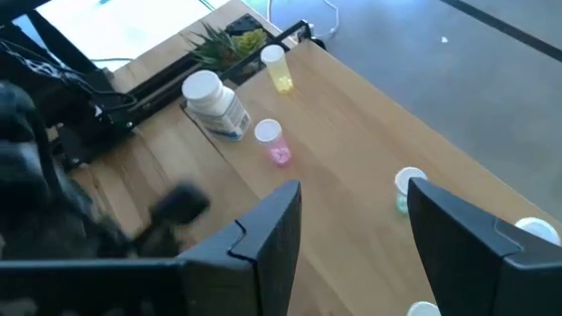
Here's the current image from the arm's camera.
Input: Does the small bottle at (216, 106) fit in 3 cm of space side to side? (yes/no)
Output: No
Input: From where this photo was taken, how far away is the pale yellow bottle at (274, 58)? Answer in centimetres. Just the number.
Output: 37.9
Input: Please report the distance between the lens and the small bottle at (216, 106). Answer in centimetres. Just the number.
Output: 34.6
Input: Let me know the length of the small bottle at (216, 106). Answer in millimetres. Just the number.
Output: 89
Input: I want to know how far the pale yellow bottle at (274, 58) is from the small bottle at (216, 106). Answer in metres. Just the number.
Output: 0.087
